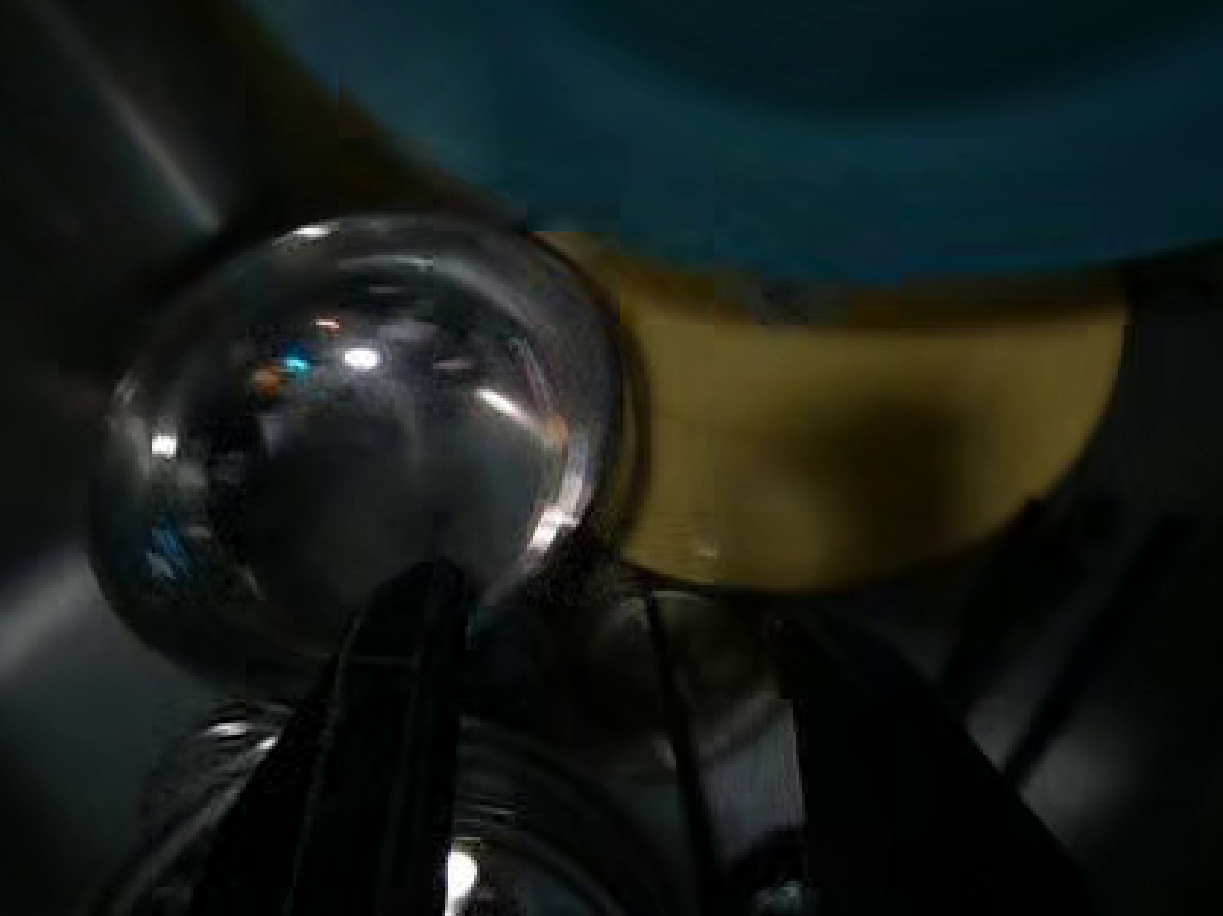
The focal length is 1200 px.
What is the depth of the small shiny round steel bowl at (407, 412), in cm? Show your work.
Actual size ≈ 15.4 cm
Opposite edges: (93, 506), (615, 351)
Apparent size = √((615 - 93)² + (506 - 351)²) = 545 px
Distance = focal length · actual size / apparent size = 1200 · 15.4 / 545 = 33.9 cm
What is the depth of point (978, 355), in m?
0.36
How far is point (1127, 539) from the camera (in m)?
0.35
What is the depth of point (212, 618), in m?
0.33
